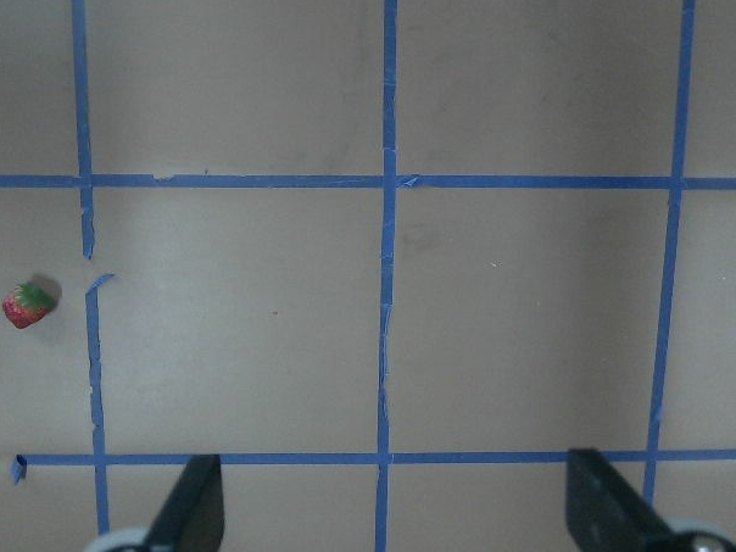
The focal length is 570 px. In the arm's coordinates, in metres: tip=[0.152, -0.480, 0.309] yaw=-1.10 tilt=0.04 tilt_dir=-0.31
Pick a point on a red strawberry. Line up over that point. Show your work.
Red strawberry: pixel (27, 302)
Going straight down, the gripper lands at: (355, 302)
Error right in the image ~ -0.258 m
Error up in the image ~ 0.011 m
Image right, in the arm's axes = (cos(yaw), sin(yaw)) = (cos(-1.10), sin(-1.10)) = (0.454, -0.891)
Image up, in the arm's axes = (-sin(yaw), cos(yaw)) = (0.891, 0.454)
Move = error right * image right + error up * image up = -0.258 * (0.454, -0.891) + 0.011 * (0.891, 0.454) = (-0.107, 0.235) m
Goal = tip + move = (0.152, -0.480) + (-0.107, 0.235) = (0.045, -0.245) m
Length of the move = sqrt((-0.107)**2 + 0.235**2) = 0.258 m
Already lined up (within 0.02 m)? 0.258 >= 0.02, so no
